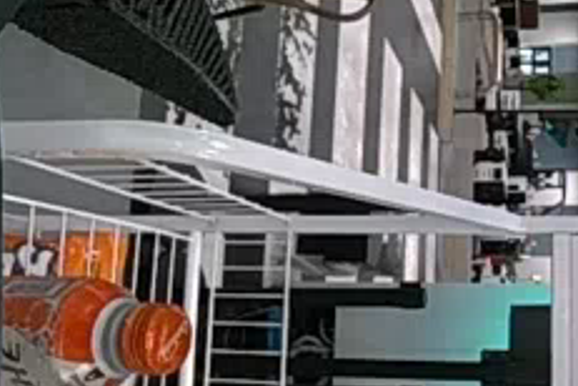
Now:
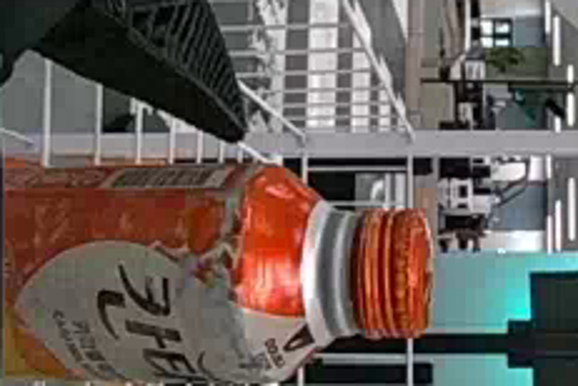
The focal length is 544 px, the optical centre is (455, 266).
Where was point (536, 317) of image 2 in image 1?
[512, 347]
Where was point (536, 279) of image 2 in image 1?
[516, 311]
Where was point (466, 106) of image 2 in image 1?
[501, 134]
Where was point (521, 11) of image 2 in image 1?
[561, 39]
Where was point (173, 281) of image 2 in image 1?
[21, 344]
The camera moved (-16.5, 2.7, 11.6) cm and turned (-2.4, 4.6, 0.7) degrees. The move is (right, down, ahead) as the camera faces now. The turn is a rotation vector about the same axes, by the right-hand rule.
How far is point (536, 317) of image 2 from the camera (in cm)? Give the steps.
Match in image 1: (512, 347)
Lens distortion: small
With the camera's turn undone = (512, 347) rotated by (2.4, -4.6, -0.7) degrees = (469, 323)
Shift in x = 469 − 536 = -67 px
Pixels from centre = 469 − 455 = 14 px
Depth = (focal length × move right − pixels from centre × move ahead) / shift = (544 × (-16.5) − 14 × 11.6) / (-67) = (-8976 − 162.4) / (-67) = -9138.4 / (-67) = 136.4 cm
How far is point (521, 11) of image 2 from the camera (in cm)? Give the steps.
Match in image 1: (561, 39)
Lens distortion: small
With the camera's turn undone = (561, 39) rotated by (2.4, -4.6, -0.7) degrees = (515, 14)
Shift in x = 515 − 521 = -6 px, too small to triangulate
Depth by eye ≈ 1117.5 cm
